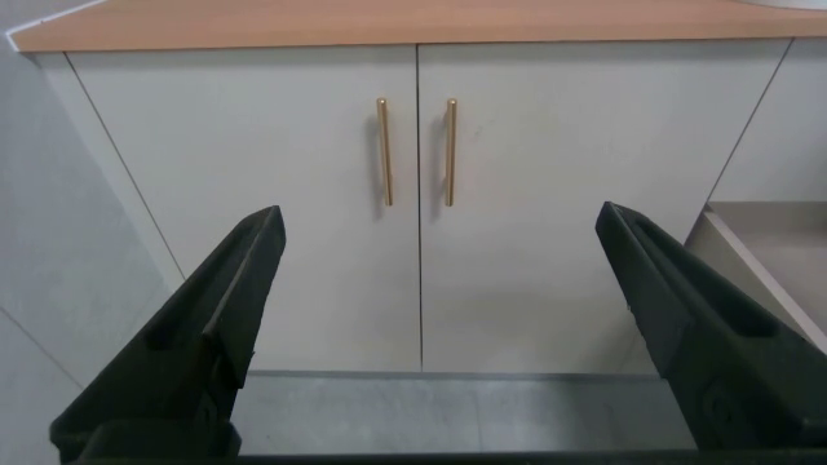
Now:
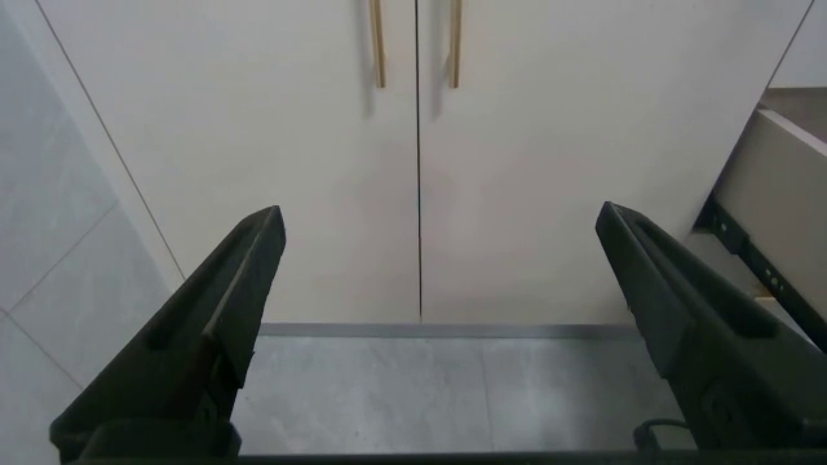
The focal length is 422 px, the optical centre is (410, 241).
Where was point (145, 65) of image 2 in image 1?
[192, 181]
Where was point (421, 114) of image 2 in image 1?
[422, 217]
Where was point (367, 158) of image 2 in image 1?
[376, 248]
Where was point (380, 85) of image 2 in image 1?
[388, 203]
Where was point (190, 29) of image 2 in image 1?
[231, 157]
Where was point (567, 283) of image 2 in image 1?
[549, 340]
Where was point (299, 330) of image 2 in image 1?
[313, 372]
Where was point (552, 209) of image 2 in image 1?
[533, 286]
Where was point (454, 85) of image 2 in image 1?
[449, 204]
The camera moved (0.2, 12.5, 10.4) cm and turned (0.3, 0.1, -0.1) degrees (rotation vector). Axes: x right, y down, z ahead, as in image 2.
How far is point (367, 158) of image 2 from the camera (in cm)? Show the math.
In image 1: (376, 248)
Lens distortion: small
Corrected for the turn = (376, 248) rotated by (-0.3, -0.1, 0.1) degrees = (375, 250)
Shift in y = 250 − 158 = 92 px
Pixels from centre = 250 − 241 = 9 px
Depth = (focal length × move down − pixels from centre × move ahead) ÷ shift = (422 × 12.5 − 9 × 10.4) ÷ 92 = (5275 − 93.6) ÷ 92 = 5181.4 ÷ 92 = 56.3 cm
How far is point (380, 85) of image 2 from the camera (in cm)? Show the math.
In image 1: (388, 203)
Lens distortion: small
Corrected for the turn = (388, 203) rotated by (-0.3, -0.1, 0.1) degrees = (387, 205)
Shift in y = 205 − 85 = 120 px
Pixels from centre = 205 − 241 = -36 px
Depth = (focal length × move down − pixels from centre × move ahead) ÷ shift = (422 × 12.5 − (-36) × 10.4) ÷ 120 = (5275 − (-374.4)) ÷ 120 = 5649.4 ÷ 120 = 47.1 cm
